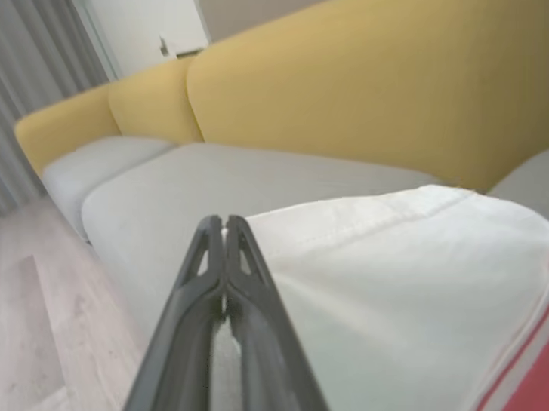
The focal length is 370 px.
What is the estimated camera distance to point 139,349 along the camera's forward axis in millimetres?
998

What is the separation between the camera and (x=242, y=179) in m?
0.90

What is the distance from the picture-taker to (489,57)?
66.1 centimetres

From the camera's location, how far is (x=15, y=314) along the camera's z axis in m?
1.33

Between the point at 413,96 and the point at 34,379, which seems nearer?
the point at 413,96

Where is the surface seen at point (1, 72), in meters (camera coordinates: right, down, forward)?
(-2.168, -1.075, 2.618)

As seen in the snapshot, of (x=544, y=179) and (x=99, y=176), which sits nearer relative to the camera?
(x=544, y=179)

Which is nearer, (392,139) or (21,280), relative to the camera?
(392,139)

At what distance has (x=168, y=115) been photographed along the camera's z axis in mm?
1660

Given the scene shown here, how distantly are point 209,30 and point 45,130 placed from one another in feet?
4.38

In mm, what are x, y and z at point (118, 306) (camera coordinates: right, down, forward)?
(-530, 348, 1207)

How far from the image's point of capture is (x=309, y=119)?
3.272 ft

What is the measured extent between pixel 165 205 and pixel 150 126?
1168mm

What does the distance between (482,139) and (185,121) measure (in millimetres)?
1171

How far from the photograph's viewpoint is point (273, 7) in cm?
132.1

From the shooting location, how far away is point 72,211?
1.46 m

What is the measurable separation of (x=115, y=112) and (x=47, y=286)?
1.28 metres
